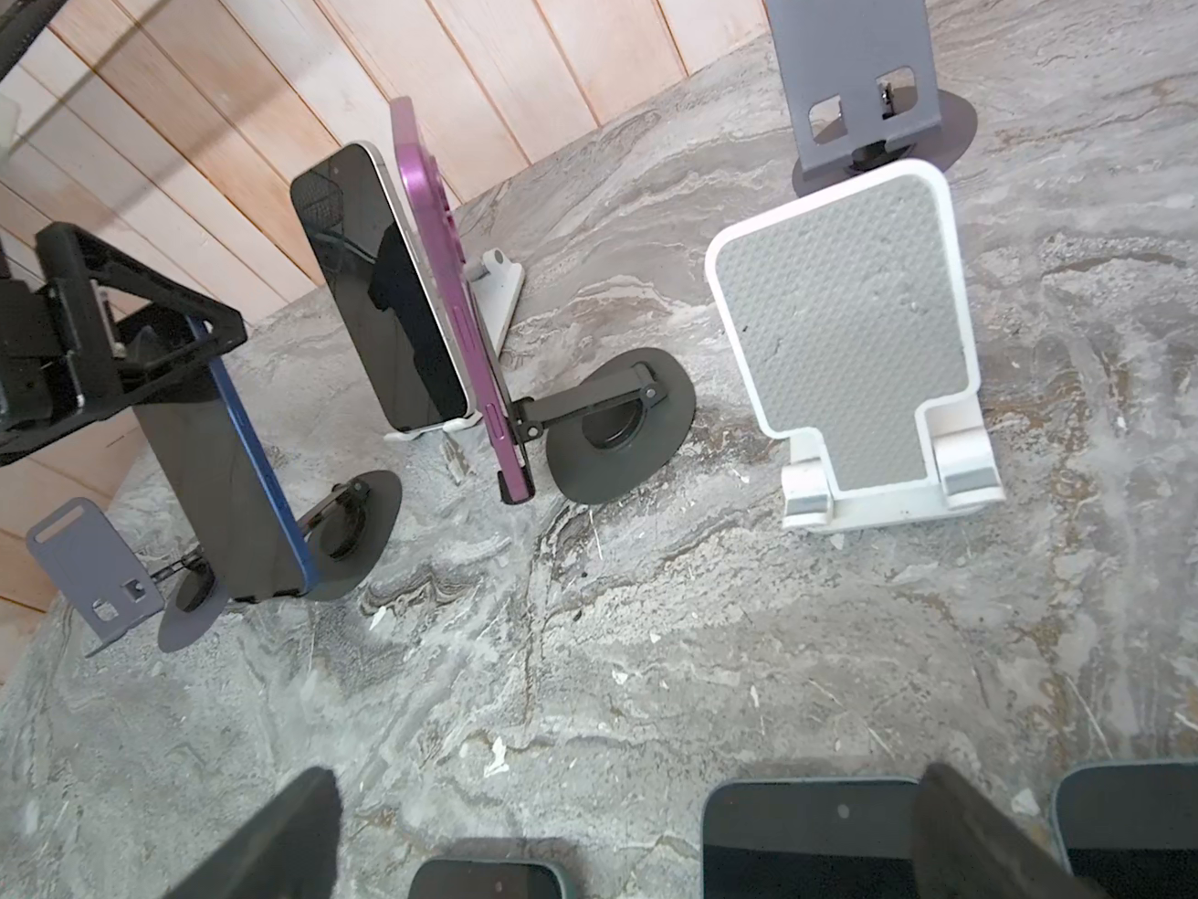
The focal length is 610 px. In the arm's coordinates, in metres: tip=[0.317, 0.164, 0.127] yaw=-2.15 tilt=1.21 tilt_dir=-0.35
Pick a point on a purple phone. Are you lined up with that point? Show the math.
Purple phone: at (425, 192)
Going straight down, the gripper lands at: (817, 875)
Error right in the image ≈ -0.045 m
Error up in the image ≈ 0.152 m
Image right, in the arm's axes = (cos(yaw), sin(yaw)) = (cos(-2.15), sin(-2.15)) = (-0.547, -0.837)
Image up, in the arm's axes = (-sin(yaw), cos(yaw)) = (0.837, -0.547)
Move = error right × image right + error up × image up = -0.045 × (-0.547, -0.837) + 0.152 × (0.837, -0.547) = (0.152, -0.045) m
Goal = tip + move = (0.317, 0.164) + (0.152, -0.045) = (0.469, 0.119) m
Distance to move = √(0.152² + (-0.045)²) = 0.159 m
Lined up (within 0.02 m)? 0.159 ≥ 0.02, so no
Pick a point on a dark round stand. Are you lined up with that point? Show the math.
Dark round stand: at (620, 443)
Going straight down, the gripper lands at: (817, 875)
Error right in the image ≈ -0.063 m
Error up in the image ≈ 0.170 m
Image right, in the arm's axes = (cos(yaw), sin(yaw)) = (cos(-2.15), sin(-2.15)) = (-0.547, -0.837)
Image up, in the arm's axes = (-sin(yaw), cos(yaw)) = (0.837, -0.547)
Move = error right × image right + error up × image up = -0.063 × (-0.547, -0.837) + 0.170 × (0.837, -0.547) = (0.177, -0.040) m
Goal = tip + move = (0.317, 0.164) + (0.177, -0.040) = (0.494, 0.124) m
Distance to move = √(0.177² + (-0.040)²) = 0.181 m
Lined up (within 0.02 m)? 0.181 ≥ 0.02, so no
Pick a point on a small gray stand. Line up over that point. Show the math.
Small gray stand: at (851, 32)
Going straight down, the gripper lands at: (817, 875)
Error right in the image ≈ 0.089 m
Error up in the image ≈ 0.265 m
Image right, in the arm's axes = (cos(yaw), sin(yaw)) = (cos(-2.15), sin(-2.15)) = (-0.547, -0.837)
Image up, in the arm's axes = (-sin(yaw), cos(yaw)) = (0.837, -0.547)
Move = error right × image right + error up × image up = 0.089 × (-0.547, -0.837) + 0.265 × (0.837, -0.547) = (0.173, -0.219) m
Goal = tip + move = (0.317, 0.164) + (0.173, -0.219) = (0.490, -0.055) m
Distance to move = √(0.173² + (-0.219)²) = 0.279 m
Lined up already (within 0.02 m)? 0.279 ≥ 0.02, so no
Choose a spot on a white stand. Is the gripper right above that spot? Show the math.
White stand: at (492, 271)
Going straight down, the gripper lands at: (817, 875)
Error right in the image ≈ -0.153 m
Error up in the image ≈ 0.340 m
Image right, in the arm's axes = (cos(yaw), sin(yaw)) = (cos(-2.15), sin(-2.15)) = (-0.547, -0.837)
Image up, in the arm's axes = (-sin(yaw), cos(yaw)) = (0.837, -0.547)
Move = error right × image right + error up × image up = -0.153 × (-0.547, -0.837) + 0.340 × (0.837, -0.547) = (0.368, -0.058) m
Goal = tip + move = (0.317, 0.164) + (0.368, -0.058) = (0.685, 0.106) m
Distance to move = √(0.368² + (-0.058)²) = 0.373 m
Lined up (within 0.02 m)? 0.373 ≥ 0.02, so no
